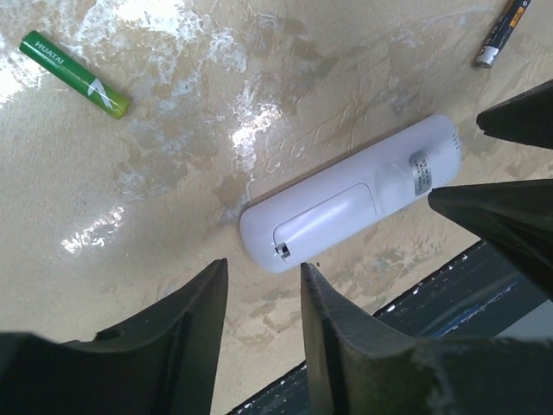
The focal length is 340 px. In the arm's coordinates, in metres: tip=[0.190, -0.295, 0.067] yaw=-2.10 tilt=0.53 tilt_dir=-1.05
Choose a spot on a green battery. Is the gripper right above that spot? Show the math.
Green battery: at (35, 47)
Where the gripper would land: (245, 227)
Error right in the image ≈ -0.080 m
Error up in the image ≈ 0.088 m
Image right, in the arm's axes = (cos(yaw), sin(yaw)) = (cos(-2.10), sin(-2.10)) = (-0.505, -0.863)
Image up, in the arm's axes = (-sin(yaw), cos(yaw)) = (0.863, -0.505)
Move = error right * image right + error up * image up = -0.080 * (-0.505, -0.863) + 0.088 * (0.863, -0.505) = (0.116, 0.025) m
New position = tip + move = (0.190, -0.295) + (0.116, 0.025) = (0.306, -0.270) m
Length of the move = sqrt(0.116^2 + 0.025^2) = 0.119 m
Lined up (within 0.02 m)? 0.119 >= 0.02, so no
